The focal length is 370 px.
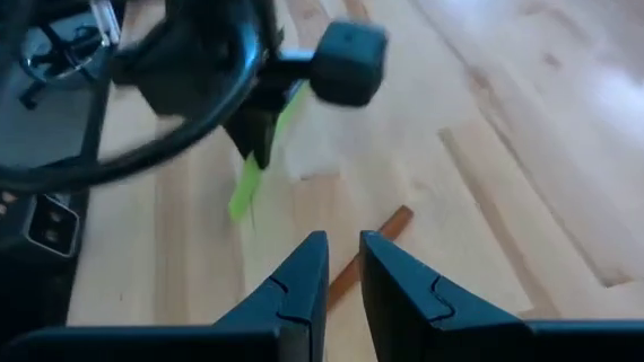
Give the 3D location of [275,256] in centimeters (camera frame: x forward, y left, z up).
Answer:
(27.2, 3.5, -5.6)

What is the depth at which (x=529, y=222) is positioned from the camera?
0.837ft

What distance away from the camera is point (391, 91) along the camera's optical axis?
1.154 ft

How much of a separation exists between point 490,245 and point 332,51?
0.541 ft

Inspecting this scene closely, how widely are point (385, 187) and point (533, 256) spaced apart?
0.111 metres

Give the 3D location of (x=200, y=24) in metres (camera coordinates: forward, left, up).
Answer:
(0.171, 0.056, 0.073)

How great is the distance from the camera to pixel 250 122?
26.1 centimetres

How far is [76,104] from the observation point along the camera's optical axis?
42.9cm

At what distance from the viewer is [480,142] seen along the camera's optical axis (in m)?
0.301

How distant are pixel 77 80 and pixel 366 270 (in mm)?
505

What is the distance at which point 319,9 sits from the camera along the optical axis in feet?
1.493

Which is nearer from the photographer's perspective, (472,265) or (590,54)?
(472,265)

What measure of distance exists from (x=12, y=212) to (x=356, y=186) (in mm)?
260

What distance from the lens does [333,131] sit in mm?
334

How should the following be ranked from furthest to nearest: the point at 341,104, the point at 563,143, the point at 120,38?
1. the point at 120,38
2. the point at 563,143
3. the point at 341,104

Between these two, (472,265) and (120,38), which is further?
(120,38)

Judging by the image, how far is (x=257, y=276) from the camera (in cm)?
26.5

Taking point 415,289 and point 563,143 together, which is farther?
point 563,143

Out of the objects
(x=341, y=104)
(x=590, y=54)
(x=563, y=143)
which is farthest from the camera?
(x=590, y=54)

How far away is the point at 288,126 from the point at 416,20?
193 mm

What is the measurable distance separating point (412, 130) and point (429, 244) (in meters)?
0.107

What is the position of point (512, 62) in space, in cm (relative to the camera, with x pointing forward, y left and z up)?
(34.7, -17.8, 11.1)

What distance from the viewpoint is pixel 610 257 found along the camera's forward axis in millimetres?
233
